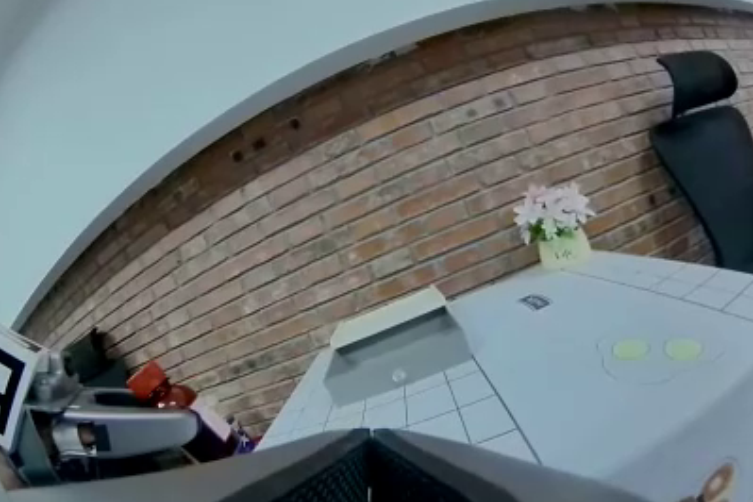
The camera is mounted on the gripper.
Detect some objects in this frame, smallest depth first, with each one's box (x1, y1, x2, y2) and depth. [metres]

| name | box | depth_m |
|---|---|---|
| red object | [126, 360, 196, 408] | 0.192 |
| white flower pot | [538, 228, 591, 270] | 0.571 |

